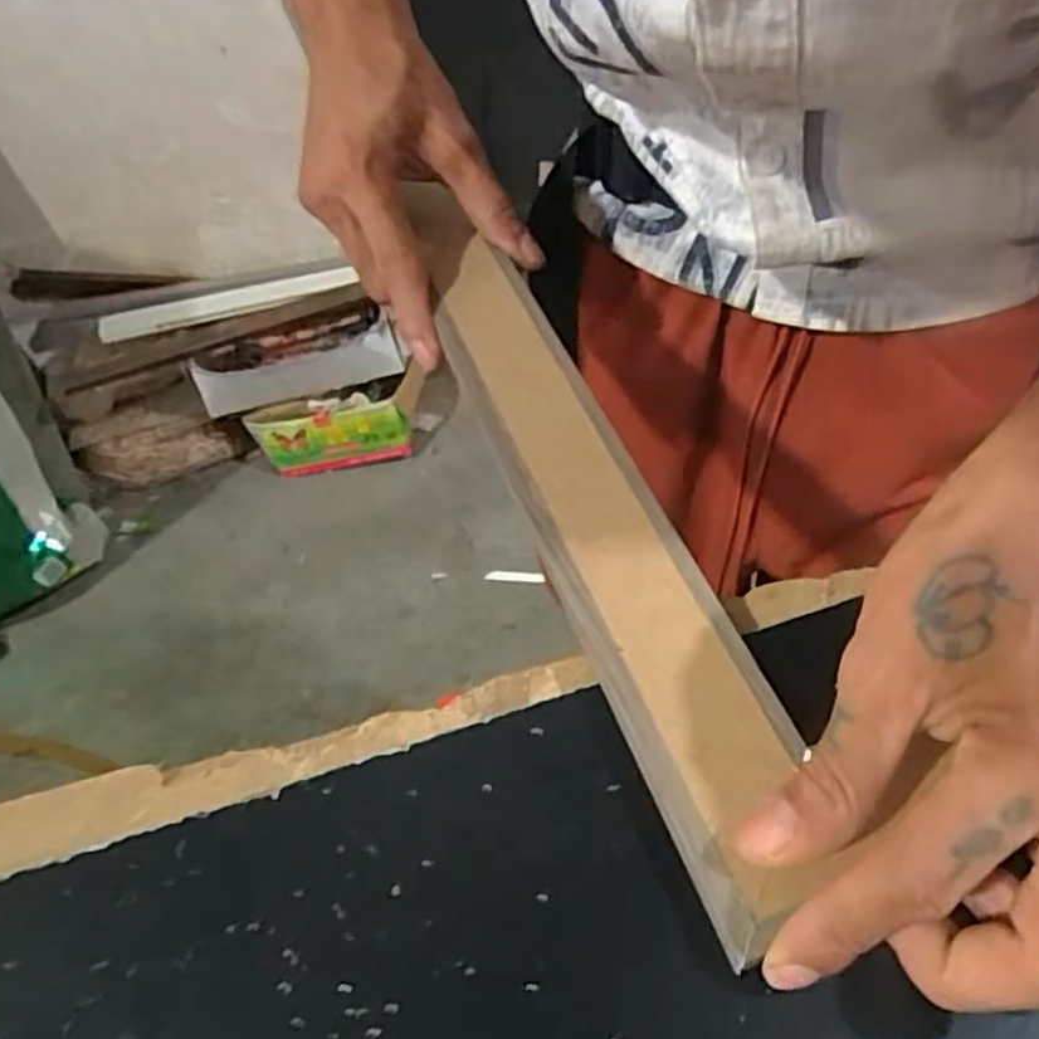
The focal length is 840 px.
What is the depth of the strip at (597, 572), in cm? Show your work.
Opposite edges: (432, 183), (786, 921)
Actual size ~ 30.5 cm
Size in pixels = sqrt((786 - 432)**2 + (921 - 183)**2) = 819 px
Depth = focal length * actual size / size in pixels = 840 * 30.5 / 819 = 31.3 cm
